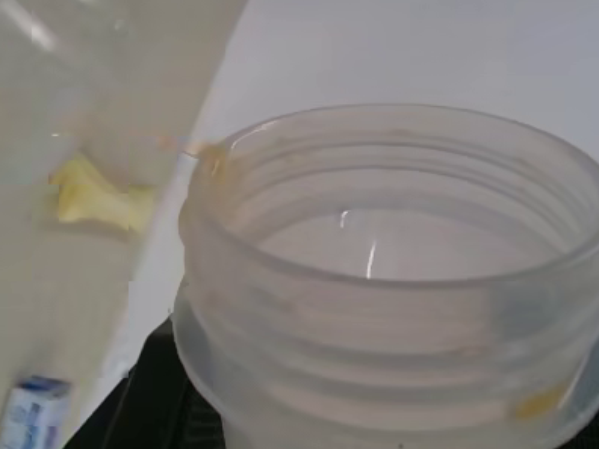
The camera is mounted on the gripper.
1. What depth would a depth sensor at the camera report for the surface at column 44, row 204? In meters, please. Leave out the unit.
0.429
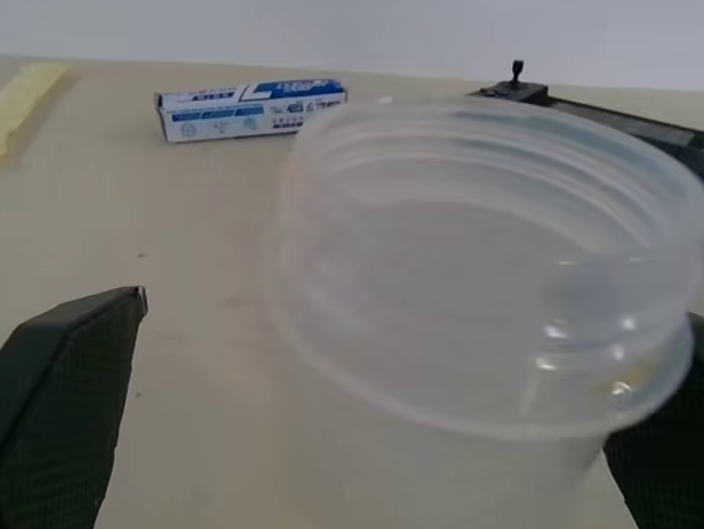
2. What depth would a depth sensor at the camera report for the surface at column 697, row 329? In meters, please. Leave out the unit.
0.081
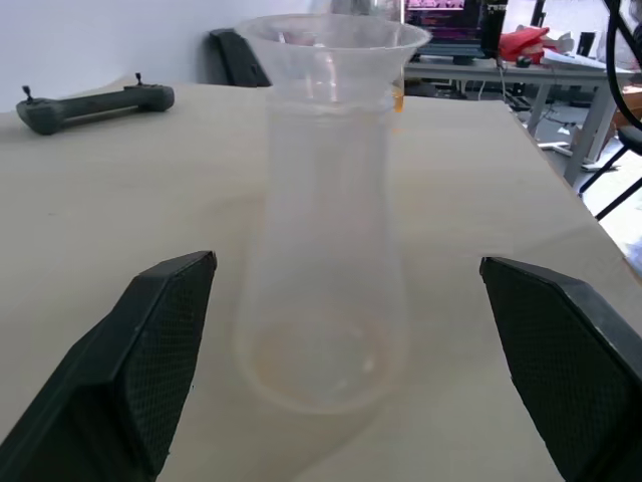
3. What depth would a depth sensor at the camera report for the surface at column 633, row 441? In meters, please. Leave out the unit.
0.057
